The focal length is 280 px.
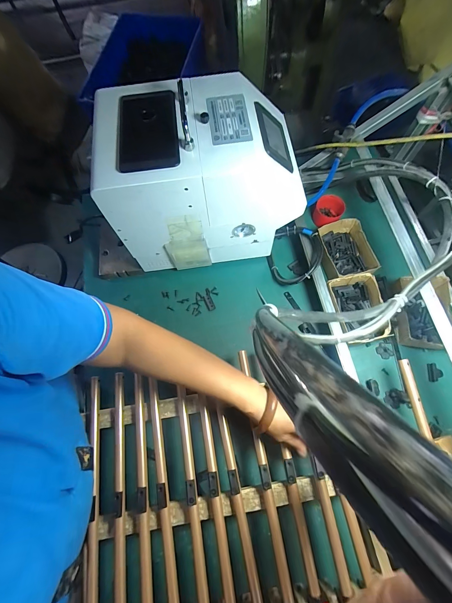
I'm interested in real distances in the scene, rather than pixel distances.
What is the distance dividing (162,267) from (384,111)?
0.565 m

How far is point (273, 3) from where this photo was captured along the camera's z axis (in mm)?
709

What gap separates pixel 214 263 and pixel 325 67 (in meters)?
0.843

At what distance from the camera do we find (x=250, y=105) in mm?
461

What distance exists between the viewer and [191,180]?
416mm

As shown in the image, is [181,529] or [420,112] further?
[420,112]

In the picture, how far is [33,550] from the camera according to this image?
253 mm

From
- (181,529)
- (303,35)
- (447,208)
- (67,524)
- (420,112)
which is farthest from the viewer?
(303,35)

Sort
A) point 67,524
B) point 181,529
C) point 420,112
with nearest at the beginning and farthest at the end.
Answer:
point 67,524 → point 181,529 → point 420,112

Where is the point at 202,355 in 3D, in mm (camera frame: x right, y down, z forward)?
(-36, 82, 427)

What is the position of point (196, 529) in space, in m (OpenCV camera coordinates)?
(-0.048, 0.373, 0.458)

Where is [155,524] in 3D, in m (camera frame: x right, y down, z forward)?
(-0.117, 0.366, 0.461)

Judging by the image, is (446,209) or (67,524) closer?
(67,524)

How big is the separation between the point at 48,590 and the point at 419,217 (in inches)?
53.93

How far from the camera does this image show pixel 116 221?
0.483 m

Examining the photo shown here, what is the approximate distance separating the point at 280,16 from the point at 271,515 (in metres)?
1.136

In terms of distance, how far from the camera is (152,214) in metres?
0.476

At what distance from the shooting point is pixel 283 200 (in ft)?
1.634

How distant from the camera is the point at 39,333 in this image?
0.843 ft

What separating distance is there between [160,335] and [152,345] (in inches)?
0.73

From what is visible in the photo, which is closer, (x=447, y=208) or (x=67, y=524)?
(x=67, y=524)

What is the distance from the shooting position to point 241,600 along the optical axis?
0.449 metres

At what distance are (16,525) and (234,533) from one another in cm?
37.6
